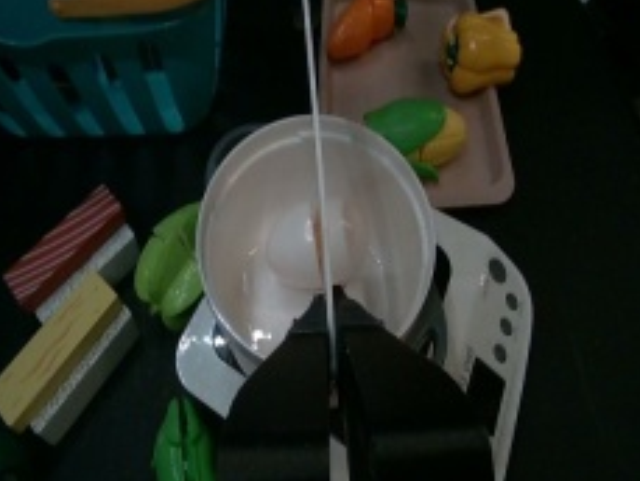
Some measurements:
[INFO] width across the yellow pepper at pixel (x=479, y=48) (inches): 2
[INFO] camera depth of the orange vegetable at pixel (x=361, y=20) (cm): 37
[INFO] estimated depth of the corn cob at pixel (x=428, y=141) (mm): 316
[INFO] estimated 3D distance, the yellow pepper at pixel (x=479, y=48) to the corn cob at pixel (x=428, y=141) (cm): 8
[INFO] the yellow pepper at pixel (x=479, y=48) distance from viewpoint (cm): 34
